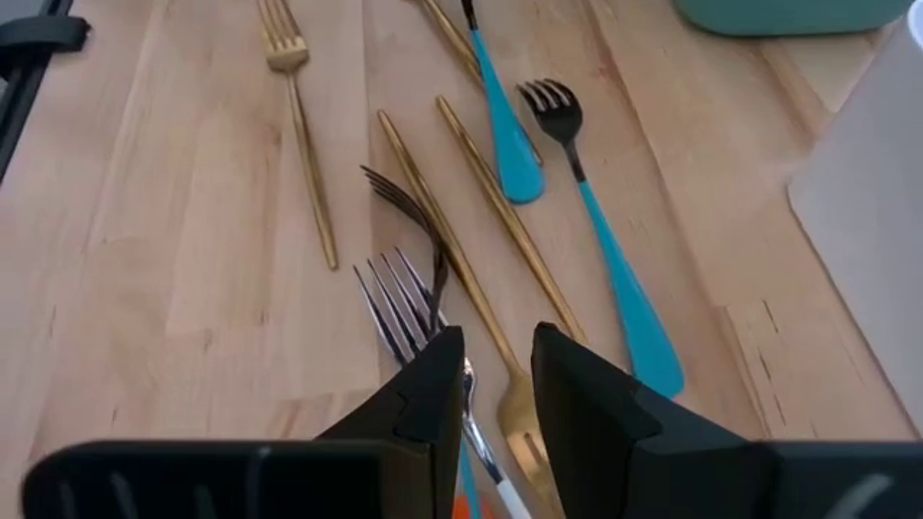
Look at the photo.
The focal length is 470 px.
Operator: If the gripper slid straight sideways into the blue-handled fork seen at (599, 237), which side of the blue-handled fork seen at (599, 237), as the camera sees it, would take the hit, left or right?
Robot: left
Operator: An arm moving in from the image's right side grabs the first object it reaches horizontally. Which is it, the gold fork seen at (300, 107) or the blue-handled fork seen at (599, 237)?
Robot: the blue-handled fork
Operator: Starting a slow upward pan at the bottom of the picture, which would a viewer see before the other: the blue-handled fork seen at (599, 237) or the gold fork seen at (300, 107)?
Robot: the blue-handled fork
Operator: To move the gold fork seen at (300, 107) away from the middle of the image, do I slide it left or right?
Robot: left
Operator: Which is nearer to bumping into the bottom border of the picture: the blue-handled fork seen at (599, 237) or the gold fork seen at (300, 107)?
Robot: the blue-handled fork
